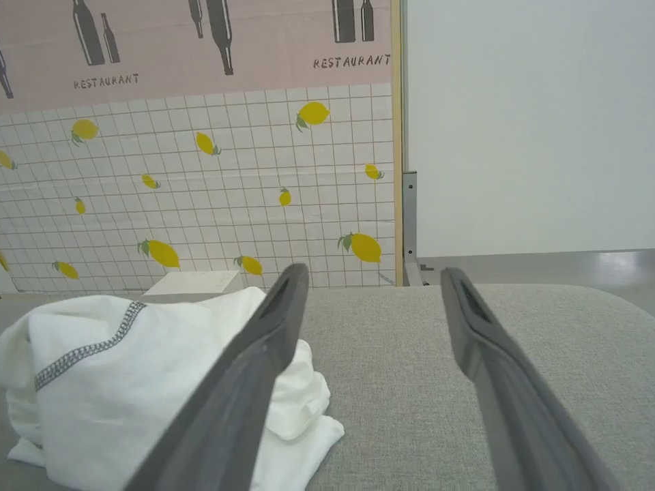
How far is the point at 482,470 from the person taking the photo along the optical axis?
0.663 feet

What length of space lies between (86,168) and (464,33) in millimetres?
1059

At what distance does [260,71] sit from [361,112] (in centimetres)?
24.8

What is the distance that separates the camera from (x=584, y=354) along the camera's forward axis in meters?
0.282

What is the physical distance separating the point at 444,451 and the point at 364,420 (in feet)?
0.196

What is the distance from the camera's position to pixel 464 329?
0.082 m

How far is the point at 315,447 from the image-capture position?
21.4 cm

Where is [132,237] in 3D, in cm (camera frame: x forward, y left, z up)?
(101.7, 55.9, 2.2)

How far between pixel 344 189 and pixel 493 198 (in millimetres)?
473

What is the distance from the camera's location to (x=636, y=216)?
0.923m

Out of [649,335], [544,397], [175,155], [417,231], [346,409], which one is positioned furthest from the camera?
[417,231]

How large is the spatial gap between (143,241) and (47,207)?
0.288 metres

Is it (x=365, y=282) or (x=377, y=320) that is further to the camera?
(x=365, y=282)

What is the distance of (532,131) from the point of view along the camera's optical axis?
2.884ft

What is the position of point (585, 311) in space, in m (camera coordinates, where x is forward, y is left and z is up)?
(0.348, -0.292, -0.076)

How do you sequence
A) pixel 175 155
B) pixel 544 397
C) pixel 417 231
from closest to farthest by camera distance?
pixel 544 397
pixel 175 155
pixel 417 231

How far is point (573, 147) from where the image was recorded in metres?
0.877

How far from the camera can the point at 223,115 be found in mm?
833

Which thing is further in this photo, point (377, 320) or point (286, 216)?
point (286, 216)

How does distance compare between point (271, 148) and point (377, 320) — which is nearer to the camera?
point (377, 320)

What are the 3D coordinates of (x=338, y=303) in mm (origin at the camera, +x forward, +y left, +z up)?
(406, -13, -70)

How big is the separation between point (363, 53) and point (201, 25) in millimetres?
365

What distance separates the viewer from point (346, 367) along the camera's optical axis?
299mm
